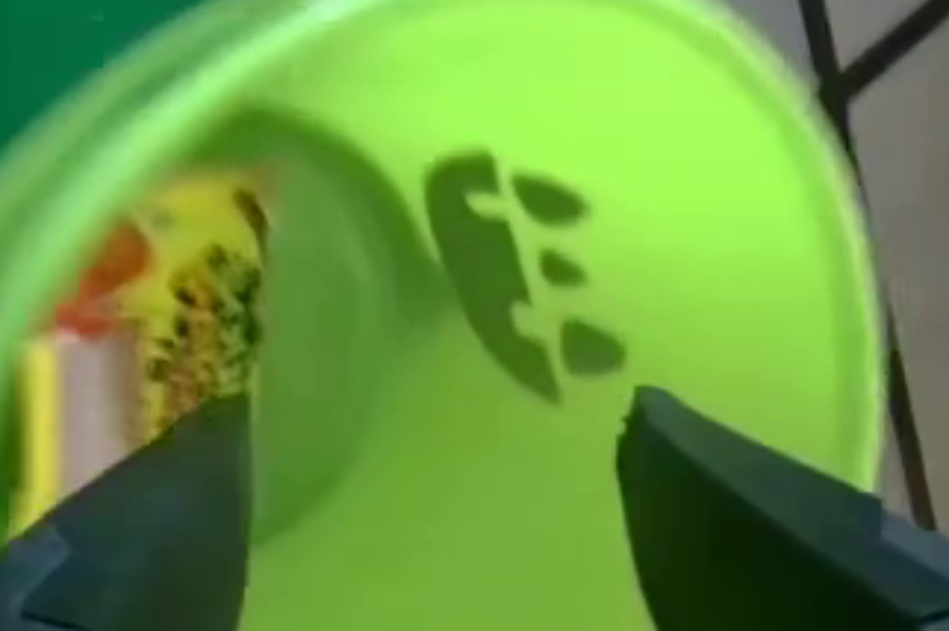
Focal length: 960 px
Calculate the gripper-frame translation, excluding approach, that aligns the gripper with the green bucket at [726, 122].
(1) 4.2 cm right, 2.8 cm down
(2) 4.2 cm right, 2.8 cm up
(3) 4.2 cm left, 2.8 cm down
(4) 4.2 cm left, 2.8 cm up
-> 2
Relative to where the hand is now, is the yellow-and-pink packet at [160, 328] left or right?
(1) left
(2) right
-> 1
How far forward, along the gripper's axis, is the green bucket at [726, 122] from the tips of the jaws?
(1) 8.1 cm
(2) 3.7 cm
-> 2
Question for the scene: gripper goes 5 cm ahead in its facing direction — is the yellow-and-pink packet at [160, 328] still beyond it?
(1) No
(2) Yes
-> 2
